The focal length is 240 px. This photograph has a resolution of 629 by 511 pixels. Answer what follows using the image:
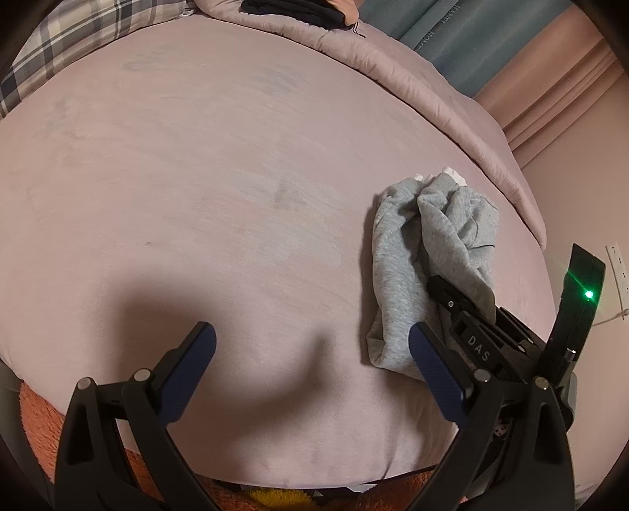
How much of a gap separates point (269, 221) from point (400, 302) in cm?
12.7

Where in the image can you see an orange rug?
[39, 413]

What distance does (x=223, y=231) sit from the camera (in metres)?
0.176

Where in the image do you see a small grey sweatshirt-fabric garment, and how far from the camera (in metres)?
[425, 252], 0.215 metres

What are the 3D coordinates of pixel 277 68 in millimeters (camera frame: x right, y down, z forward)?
(-66, -331, 327)

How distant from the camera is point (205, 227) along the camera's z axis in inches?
6.73

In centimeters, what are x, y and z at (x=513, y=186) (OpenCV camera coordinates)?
(68.8, -24.5, 59.9)

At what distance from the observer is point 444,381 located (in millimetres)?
71

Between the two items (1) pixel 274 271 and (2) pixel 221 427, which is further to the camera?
(1) pixel 274 271

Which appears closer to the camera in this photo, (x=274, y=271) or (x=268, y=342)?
(x=268, y=342)

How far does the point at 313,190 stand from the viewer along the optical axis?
0.768 ft

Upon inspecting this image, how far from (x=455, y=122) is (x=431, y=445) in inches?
28.37

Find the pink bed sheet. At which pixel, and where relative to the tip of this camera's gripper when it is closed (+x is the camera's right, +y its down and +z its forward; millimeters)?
[197,177], offset (-102, -104, 54)

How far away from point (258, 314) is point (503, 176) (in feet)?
2.780

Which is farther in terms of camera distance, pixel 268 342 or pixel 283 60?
pixel 283 60

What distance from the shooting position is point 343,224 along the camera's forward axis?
9.11 inches

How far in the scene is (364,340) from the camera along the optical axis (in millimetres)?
188

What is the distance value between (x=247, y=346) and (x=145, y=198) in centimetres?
14.0

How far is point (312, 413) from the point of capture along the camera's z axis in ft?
0.473

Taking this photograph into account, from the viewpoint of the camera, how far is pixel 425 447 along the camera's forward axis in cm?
16.5
